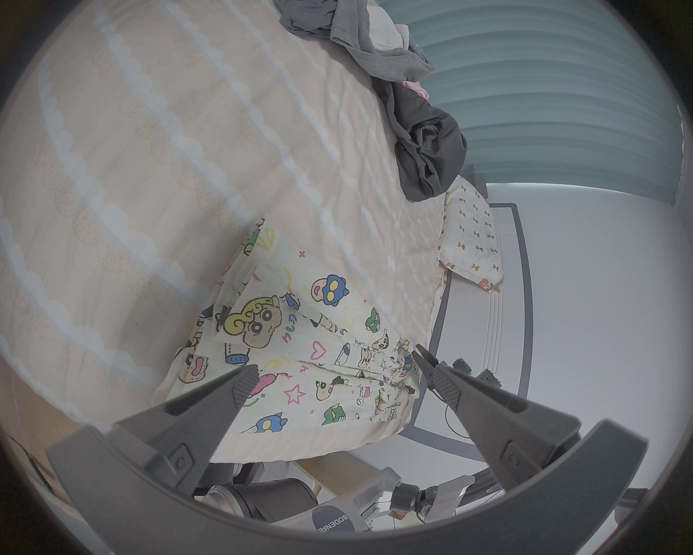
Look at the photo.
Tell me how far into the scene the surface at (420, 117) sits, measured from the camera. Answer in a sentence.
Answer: The estimated depth of the surface at (420, 117) from the camera is 289 millimeters.
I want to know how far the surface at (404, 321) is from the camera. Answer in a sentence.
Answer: In camera coordinates, the surface at (404, 321) has a depth of 461 millimeters.
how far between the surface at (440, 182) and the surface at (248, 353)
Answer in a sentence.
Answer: distance from the surface at (440, 182) to the surface at (248, 353) is roughly 480 millimeters
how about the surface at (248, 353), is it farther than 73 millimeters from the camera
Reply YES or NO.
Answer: YES
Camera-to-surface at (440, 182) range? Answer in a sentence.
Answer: The estimated depth of the surface at (440, 182) from the camera is 379 millimeters.
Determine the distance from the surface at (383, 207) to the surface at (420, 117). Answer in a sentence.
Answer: The surface at (383, 207) and the surface at (420, 117) are 211 millimeters apart.
